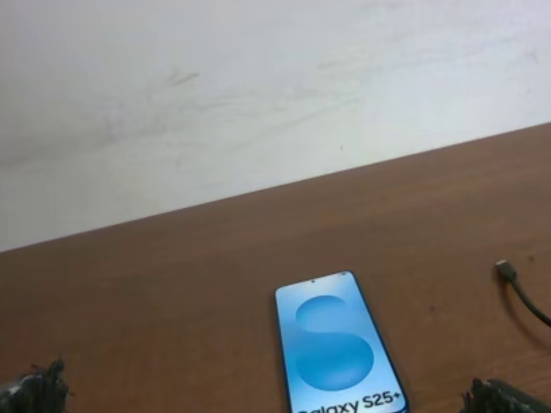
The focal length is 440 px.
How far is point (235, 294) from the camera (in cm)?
42.8
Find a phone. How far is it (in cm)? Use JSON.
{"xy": [345, 390], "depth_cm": 29.7}
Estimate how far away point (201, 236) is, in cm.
54.9
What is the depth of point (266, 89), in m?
0.566
